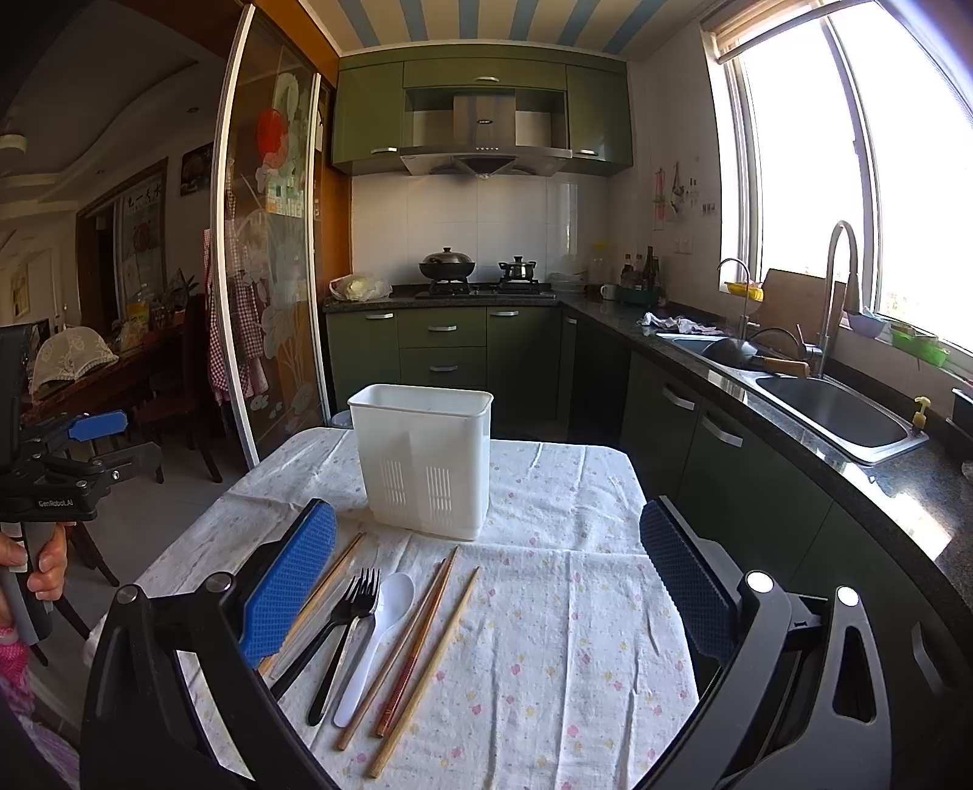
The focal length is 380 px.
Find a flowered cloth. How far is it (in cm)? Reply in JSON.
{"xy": [548, 638], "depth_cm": 28.0}
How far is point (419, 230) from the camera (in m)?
2.26
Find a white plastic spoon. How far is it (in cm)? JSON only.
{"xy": [377, 632], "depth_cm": 28.0}
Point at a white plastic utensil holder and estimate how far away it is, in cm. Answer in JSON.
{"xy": [424, 459], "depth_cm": 37.3}
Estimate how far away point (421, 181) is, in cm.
213.6
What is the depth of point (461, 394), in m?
0.40
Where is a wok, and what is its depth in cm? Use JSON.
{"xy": [447, 265], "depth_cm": 199.6}
